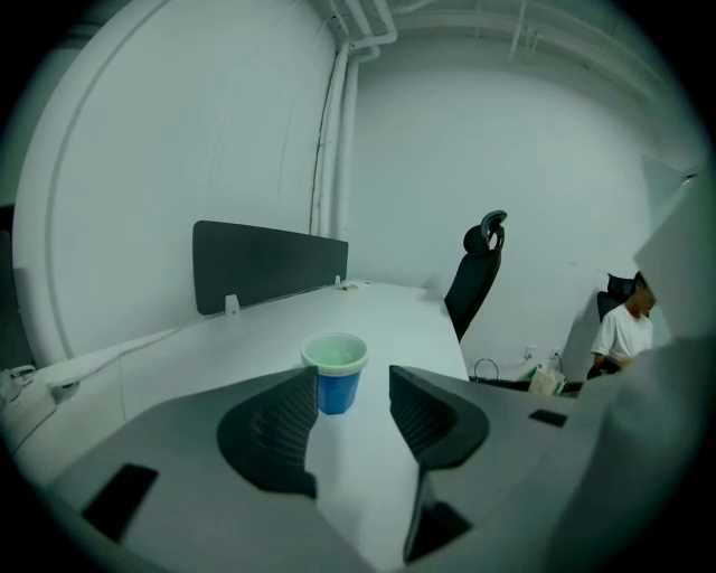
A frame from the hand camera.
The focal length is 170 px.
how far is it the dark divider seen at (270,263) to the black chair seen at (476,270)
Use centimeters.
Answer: 73.2 cm
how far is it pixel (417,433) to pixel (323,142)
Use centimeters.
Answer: 116.1 cm
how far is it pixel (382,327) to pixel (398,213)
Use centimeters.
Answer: 88.2 cm
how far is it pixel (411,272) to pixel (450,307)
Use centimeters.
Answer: 46.3 cm
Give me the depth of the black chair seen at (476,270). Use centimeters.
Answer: 55.2 cm
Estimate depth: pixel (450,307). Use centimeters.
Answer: 67.7 cm
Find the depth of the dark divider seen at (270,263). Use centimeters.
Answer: 52.8 cm
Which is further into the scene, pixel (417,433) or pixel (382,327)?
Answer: pixel (382,327)
